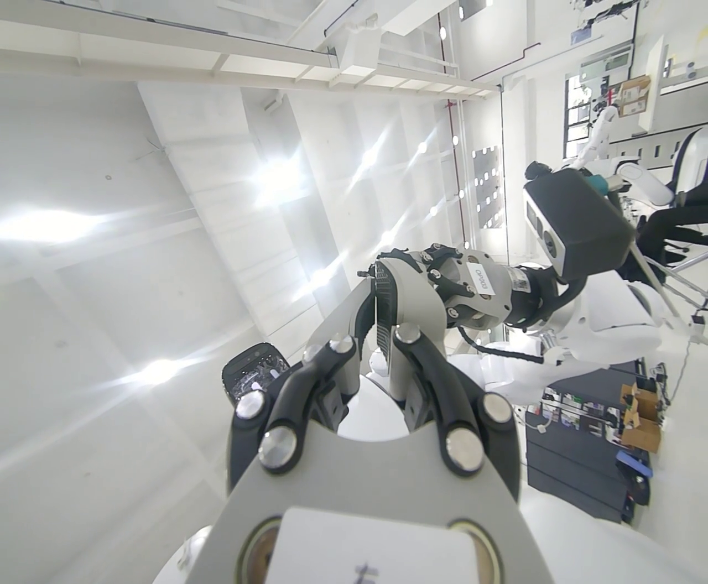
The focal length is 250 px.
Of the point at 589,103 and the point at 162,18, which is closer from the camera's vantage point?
the point at 162,18

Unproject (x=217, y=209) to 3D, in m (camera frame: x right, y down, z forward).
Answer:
(-2.890, -1.164, 4.489)

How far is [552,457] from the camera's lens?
391.3cm

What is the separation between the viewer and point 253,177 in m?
4.801

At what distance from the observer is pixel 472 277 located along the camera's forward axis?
0.717 feet

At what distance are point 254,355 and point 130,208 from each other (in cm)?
500.8

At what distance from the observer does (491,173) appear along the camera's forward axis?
728.2 cm

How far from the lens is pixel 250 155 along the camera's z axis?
185.51 inches

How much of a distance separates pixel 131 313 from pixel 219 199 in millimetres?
2329

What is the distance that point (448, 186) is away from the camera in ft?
25.140

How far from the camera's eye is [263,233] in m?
5.016

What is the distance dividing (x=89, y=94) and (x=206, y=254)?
2657mm

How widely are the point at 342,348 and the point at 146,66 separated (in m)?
5.638

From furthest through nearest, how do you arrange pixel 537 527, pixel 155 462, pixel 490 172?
pixel 490 172, pixel 155 462, pixel 537 527

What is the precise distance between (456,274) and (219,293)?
18.065 ft

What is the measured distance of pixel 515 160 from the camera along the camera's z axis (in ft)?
22.171

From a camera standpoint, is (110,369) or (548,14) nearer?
(110,369)

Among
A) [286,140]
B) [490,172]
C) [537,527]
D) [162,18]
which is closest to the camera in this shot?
[537,527]

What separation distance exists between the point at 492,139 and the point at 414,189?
281.5 centimetres

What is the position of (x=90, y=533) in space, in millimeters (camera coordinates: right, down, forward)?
(-3977, 3635, 3353)

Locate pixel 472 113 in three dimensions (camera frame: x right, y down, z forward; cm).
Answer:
(286.9, -472.6, 729.0)

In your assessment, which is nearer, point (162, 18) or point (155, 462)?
point (162, 18)

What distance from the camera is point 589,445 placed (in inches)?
141.52
